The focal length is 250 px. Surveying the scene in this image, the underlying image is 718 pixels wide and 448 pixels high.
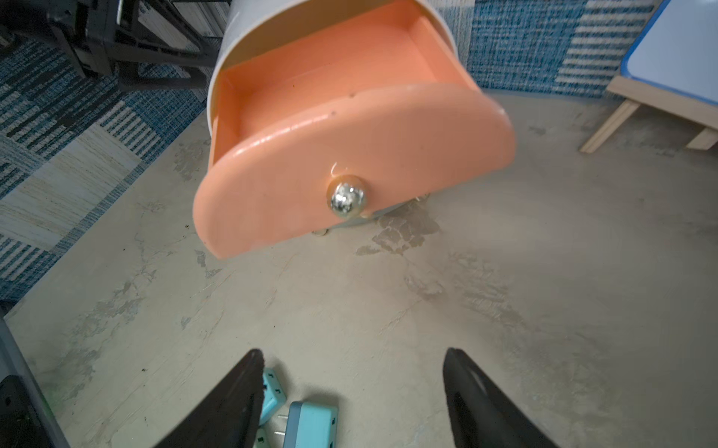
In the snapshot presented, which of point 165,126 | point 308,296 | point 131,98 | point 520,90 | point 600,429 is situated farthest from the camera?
point 165,126

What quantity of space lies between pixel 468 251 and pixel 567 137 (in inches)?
8.79

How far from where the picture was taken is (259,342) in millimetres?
325

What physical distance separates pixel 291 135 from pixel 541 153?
0.387 metres

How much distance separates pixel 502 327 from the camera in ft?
0.882

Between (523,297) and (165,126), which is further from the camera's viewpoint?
(165,126)

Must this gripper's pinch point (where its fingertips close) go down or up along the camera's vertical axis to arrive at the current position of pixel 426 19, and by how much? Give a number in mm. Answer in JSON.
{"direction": "up", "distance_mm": 191}

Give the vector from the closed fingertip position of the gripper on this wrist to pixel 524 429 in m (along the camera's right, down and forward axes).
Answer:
(0.040, -0.004, -0.035)

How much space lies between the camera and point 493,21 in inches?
15.71

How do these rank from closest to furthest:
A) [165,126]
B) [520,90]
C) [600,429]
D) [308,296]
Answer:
[600,429] → [308,296] → [520,90] → [165,126]

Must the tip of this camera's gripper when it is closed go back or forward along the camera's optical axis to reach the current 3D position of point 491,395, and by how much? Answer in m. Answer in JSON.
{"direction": "back", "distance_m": 0.025}

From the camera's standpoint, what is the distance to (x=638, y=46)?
10.61 inches

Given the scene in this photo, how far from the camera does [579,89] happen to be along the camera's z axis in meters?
0.409

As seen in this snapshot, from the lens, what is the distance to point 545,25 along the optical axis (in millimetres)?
372

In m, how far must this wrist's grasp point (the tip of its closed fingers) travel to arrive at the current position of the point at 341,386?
0.220

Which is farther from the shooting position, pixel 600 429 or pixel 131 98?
pixel 131 98

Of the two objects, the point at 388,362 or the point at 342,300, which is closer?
the point at 388,362

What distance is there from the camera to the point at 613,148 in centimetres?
33.5

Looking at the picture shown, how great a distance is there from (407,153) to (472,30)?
17.03 inches

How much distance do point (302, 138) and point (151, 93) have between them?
0.731m

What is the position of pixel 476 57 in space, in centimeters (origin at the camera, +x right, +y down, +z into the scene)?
(21.7, -27.3, 44.7)

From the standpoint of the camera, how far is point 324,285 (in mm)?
343

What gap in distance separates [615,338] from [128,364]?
0.589 meters

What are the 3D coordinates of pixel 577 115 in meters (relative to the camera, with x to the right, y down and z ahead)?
(0.330, -0.147, 0.372)

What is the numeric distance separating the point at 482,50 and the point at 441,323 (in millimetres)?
431

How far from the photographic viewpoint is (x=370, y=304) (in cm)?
31.5

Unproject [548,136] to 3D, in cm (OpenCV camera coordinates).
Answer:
(28.3, -11.6, 36.8)
